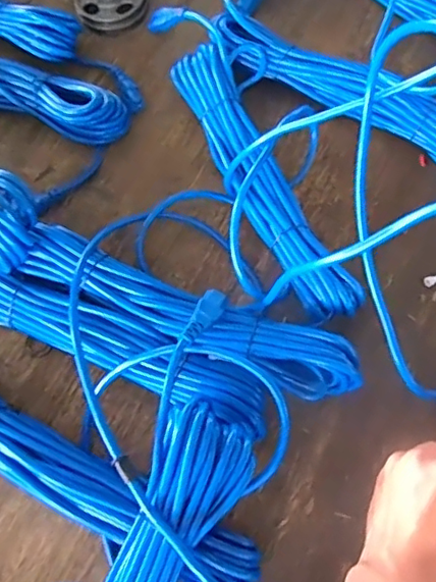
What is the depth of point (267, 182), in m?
0.564
